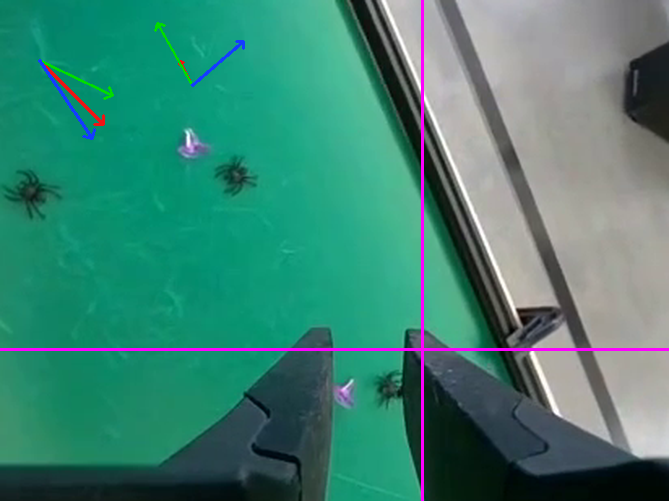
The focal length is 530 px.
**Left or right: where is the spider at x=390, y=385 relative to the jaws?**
Right.

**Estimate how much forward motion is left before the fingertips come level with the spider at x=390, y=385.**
~11.6 inches.

